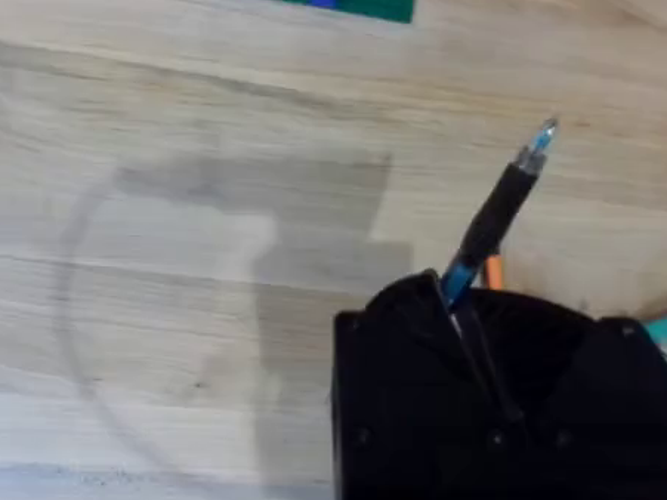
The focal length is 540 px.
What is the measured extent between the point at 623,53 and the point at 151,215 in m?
0.36

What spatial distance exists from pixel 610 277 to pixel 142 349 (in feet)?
1.13

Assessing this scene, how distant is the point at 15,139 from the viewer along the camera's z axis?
0.35 meters

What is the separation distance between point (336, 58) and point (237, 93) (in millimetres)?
74

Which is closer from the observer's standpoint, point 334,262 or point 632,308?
point 334,262

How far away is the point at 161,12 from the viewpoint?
364 mm

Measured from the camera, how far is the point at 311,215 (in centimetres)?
37.9

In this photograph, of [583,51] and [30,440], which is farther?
[583,51]

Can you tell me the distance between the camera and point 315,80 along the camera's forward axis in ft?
1.24

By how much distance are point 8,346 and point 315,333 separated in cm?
20.4

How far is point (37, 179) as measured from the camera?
13.92 inches

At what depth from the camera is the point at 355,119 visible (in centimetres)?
38.3

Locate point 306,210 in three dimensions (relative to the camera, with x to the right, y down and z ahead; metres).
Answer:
(-0.019, -0.027, 0.378)

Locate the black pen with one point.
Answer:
[496,216]

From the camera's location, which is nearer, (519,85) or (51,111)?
(51,111)

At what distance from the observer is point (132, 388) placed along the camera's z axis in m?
0.36

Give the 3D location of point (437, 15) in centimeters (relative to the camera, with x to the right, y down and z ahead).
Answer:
(7.4, -16.8, 39.0)

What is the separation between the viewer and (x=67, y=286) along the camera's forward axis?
356mm
